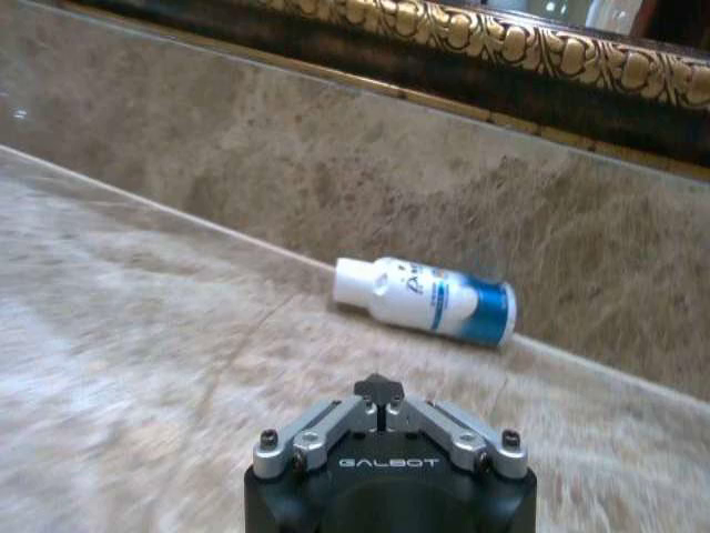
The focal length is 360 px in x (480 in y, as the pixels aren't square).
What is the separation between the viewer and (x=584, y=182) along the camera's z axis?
0.272m

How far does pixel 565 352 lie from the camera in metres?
0.305

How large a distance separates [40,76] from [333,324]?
38.3 centimetres

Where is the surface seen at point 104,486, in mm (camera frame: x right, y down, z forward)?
(-103, 65, 146)

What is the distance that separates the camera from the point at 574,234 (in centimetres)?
28.2

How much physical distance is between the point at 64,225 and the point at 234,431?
9.61 inches

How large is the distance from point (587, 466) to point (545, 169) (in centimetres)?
16.1

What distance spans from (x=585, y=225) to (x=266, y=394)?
9.98 inches

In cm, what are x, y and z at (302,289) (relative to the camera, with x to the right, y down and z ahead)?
(-4.7, 1.0, 30.6)

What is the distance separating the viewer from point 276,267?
1.076 feet

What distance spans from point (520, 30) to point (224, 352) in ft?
0.844

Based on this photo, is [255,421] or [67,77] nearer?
[255,421]

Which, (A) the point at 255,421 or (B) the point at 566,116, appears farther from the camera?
(B) the point at 566,116

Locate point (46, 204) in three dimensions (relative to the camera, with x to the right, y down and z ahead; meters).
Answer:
(-0.285, -0.048, 0.329)

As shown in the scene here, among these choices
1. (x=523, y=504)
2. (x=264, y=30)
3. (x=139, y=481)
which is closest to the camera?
(x=523, y=504)

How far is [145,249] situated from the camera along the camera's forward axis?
0.994 feet

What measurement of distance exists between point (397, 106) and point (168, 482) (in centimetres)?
24.9

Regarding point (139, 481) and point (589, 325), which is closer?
point (139, 481)

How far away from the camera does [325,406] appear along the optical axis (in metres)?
0.155

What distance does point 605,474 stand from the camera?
8.26 inches

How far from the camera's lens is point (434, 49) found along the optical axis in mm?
270

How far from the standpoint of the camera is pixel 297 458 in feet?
0.390

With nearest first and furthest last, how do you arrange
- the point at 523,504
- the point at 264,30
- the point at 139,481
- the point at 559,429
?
the point at 523,504 < the point at 139,481 < the point at 559,429 < the point at 264,30
